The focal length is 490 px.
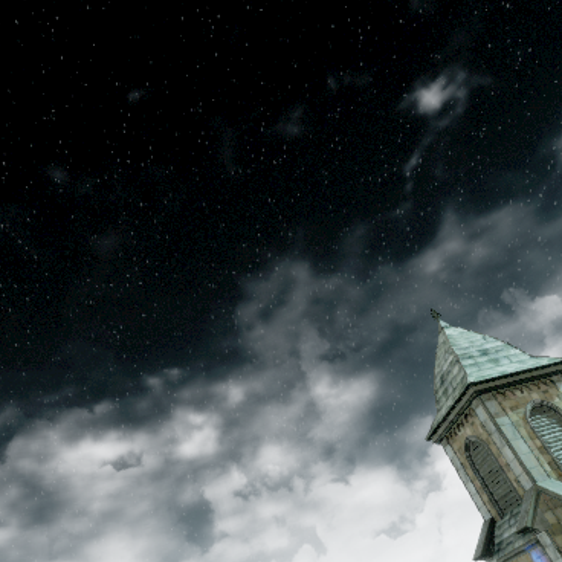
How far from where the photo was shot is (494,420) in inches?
860

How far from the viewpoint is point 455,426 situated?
80.5ft

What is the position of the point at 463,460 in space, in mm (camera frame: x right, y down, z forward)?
(9301, 9606, 24374)

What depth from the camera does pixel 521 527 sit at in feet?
61.4

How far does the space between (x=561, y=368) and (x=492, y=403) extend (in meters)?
4.38

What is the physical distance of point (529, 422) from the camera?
2180cm

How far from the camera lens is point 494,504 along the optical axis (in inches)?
882

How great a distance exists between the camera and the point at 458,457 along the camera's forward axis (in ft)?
81.1

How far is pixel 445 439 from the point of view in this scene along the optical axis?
25676 millimetres

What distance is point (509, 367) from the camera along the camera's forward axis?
24.1 meters

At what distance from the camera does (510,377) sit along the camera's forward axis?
76.4 feet

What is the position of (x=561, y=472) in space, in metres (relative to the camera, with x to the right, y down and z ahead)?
(11.82, 8.47, 20.28)

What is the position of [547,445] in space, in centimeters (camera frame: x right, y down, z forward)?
(1164, 758, 2112)

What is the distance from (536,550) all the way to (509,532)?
1.81m
